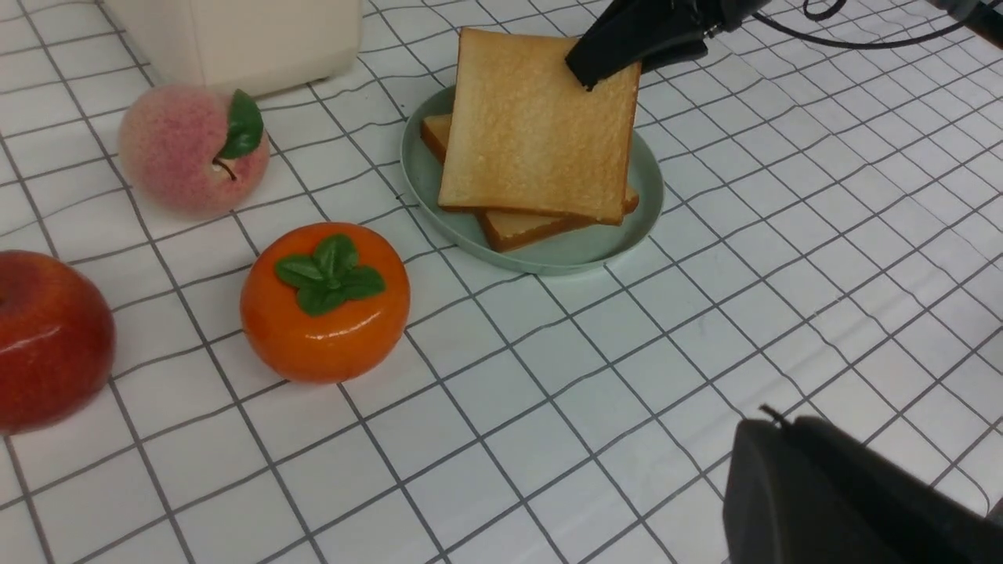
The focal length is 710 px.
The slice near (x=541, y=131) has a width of 4.5 in.
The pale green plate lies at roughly 18.8 in from the camera.
